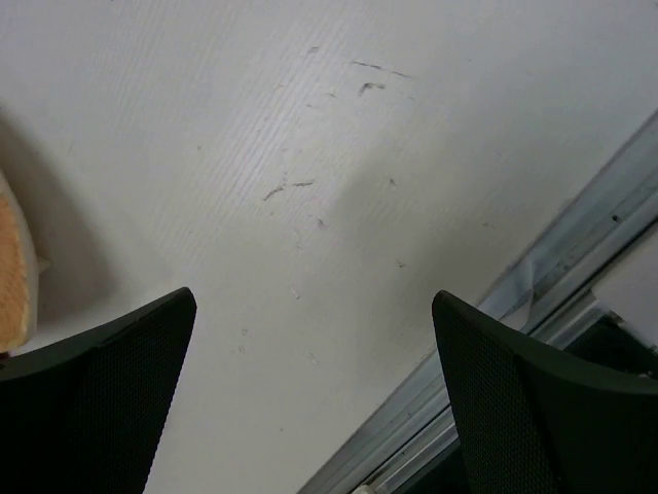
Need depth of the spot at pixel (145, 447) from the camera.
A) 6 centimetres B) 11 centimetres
B
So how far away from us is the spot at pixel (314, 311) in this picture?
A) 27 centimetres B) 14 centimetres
A
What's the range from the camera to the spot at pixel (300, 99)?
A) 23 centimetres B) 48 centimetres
A
